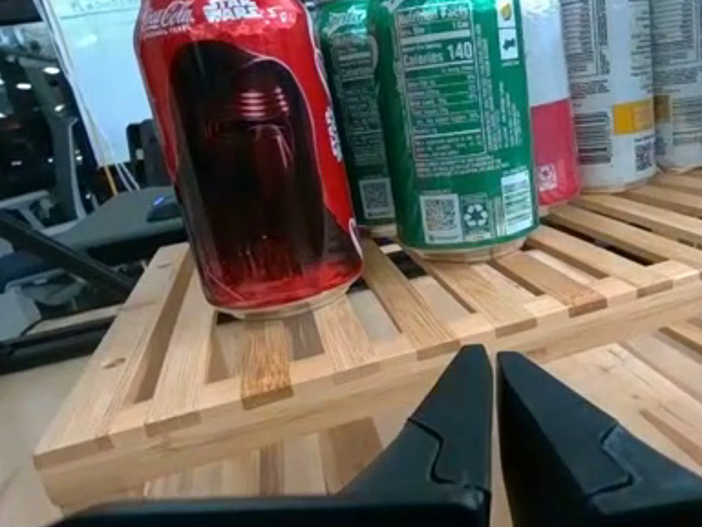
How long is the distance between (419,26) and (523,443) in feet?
0.611

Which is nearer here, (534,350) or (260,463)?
(534,350)

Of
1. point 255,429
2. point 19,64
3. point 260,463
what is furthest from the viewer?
point 19,64

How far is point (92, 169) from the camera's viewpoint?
130.53 inches

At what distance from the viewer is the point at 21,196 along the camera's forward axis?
3545mm

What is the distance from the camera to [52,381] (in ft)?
2.328

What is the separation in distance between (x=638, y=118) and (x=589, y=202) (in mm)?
55

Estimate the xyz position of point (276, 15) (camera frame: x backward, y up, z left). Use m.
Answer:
(-0.209, 0.085, 0.024)

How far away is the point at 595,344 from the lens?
0.197 metres

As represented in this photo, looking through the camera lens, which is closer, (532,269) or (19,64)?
(532,269)

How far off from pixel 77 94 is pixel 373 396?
11.408 ft

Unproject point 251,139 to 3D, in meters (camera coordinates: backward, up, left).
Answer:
(-0.211, 0.042, 0.033)

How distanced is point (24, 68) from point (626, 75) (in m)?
3.758

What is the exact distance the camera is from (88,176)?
130.58 inches

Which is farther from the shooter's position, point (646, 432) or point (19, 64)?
point (19, 64)

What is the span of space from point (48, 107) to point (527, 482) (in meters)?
3.877

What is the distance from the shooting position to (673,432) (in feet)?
1.200

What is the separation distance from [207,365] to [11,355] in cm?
66.5

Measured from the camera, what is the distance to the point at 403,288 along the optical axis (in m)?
0.245

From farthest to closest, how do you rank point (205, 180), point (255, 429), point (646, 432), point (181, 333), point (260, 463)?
point (260, 463), point (646, 432), point (181, 333), point (205, 180), point (255, 429)

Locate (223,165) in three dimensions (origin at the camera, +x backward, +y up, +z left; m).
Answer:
(-0.214, 0.034, 0.042)

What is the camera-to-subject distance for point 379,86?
9.85 inches

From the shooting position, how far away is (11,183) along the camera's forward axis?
3581 mm
